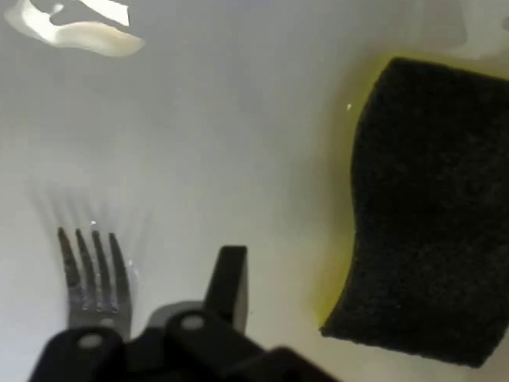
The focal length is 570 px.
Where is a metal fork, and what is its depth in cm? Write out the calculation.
Location: (100, 298)
Edge pixels: (67, 287), (128, 279)
Size in the image = √((128 - 67)² + (287 - 279)²) = 62 px
Actual size ≈ 2.6 cm
Distance = focal length × actual size / size in the image = 570 × 2.6 / 62 = 23.9 cm
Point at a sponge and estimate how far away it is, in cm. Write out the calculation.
Location: (457, 126)
Edge pixels: (412, 352), (476, 73)
Size in the image = √((476 - 412)² + (352 - 73)²) = 286 px
Actual size ≈ 11.3 cm
Distance = focal length × actual size / size in the image = 570 × 11.3 / 286 = 22.5 cm
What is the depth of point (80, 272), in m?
0.23
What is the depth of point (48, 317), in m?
0.25
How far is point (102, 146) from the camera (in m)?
0.22
